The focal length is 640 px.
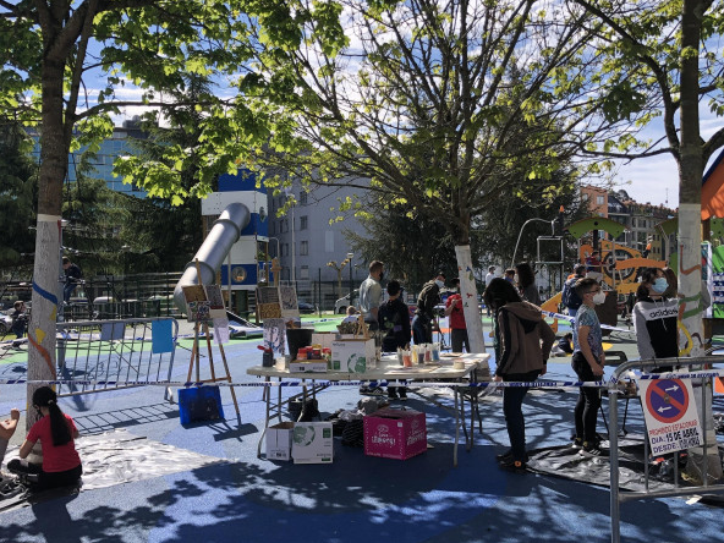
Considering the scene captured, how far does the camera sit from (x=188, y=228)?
4441cm

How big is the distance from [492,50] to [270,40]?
3.22 meters

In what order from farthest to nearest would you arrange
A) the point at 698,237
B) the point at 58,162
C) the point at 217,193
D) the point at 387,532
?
the point at 217,193
the point at 58,162
the point at 698,237
the point at 387,532

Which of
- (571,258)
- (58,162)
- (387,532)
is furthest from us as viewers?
(571,258)

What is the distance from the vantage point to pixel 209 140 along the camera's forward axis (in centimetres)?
883

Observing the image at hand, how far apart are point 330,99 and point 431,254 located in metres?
30.4

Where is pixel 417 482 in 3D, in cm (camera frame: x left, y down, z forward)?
(-54, 204, 616)

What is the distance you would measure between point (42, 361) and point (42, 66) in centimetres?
360

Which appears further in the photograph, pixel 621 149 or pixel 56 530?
pixel 621 149

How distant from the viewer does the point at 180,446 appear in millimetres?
7720

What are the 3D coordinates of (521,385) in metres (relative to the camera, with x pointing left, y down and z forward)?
(-1.52, 1.09, 6.08)

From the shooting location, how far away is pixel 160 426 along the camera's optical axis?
889cm

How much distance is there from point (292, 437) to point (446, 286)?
3251 centimetres

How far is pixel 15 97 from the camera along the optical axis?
9.22m

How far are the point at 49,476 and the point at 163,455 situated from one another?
146cm

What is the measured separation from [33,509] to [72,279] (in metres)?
12.4

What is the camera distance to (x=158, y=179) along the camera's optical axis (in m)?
8.63

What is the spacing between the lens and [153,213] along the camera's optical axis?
44.4 metres

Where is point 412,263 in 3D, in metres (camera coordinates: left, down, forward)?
(-3.16, -0.50, 39.68)

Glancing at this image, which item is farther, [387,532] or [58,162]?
[58,162]

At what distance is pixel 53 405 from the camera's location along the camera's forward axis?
5.92m

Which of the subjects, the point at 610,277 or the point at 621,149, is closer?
the point at 621,149

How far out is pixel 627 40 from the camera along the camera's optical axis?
232 inches
